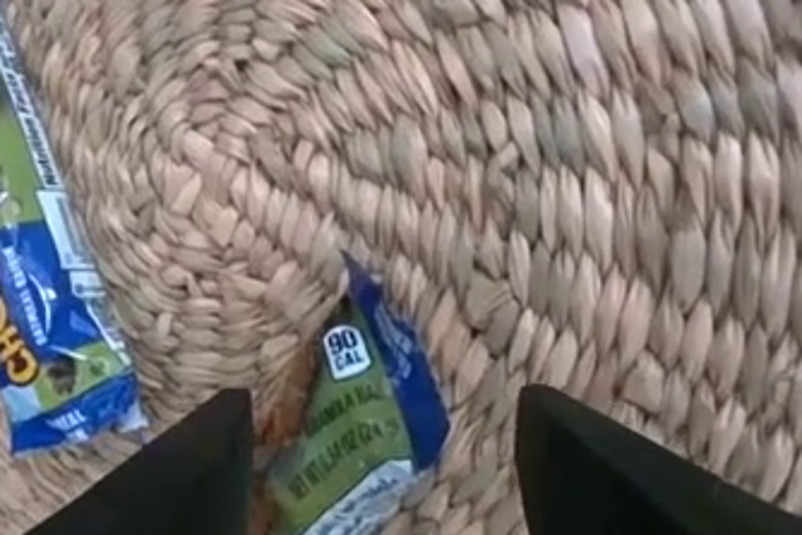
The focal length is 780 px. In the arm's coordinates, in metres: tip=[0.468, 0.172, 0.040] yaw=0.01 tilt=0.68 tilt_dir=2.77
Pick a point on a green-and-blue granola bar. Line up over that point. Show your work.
Green-and-blue granola bar: pixel (344, 452)
Spot straight below the gripper: (437, 395)
Error right in the image ~ -0.013 m
Error up in the image ~ -0.010 m
Image right, in the arm's axes = (cos(yaw), sin(yaw)) = (cos(0.01), sin(0.01)) = (1.000, 0.010)
Image up, in the arm's axes = (-sin(yaw), cos(yaw)) = (-0.010, 1.000)
Move = error right * image right + error up * image up = -0.013 * (1.000, 0.010) + (-0.010) * (-0.010, 1.000) = (-0.013, -0.010) m
Target = tip + move = (0.468, 0.172) + (-0.013, -0.010) = (0.455, 0.162) m
Length of the move = sqrt((-0.013)**2 + (-0.010)**2) = 0.016 m
Lined up before moving (within 0.02 m)? 0.016 < 0.02, so yes
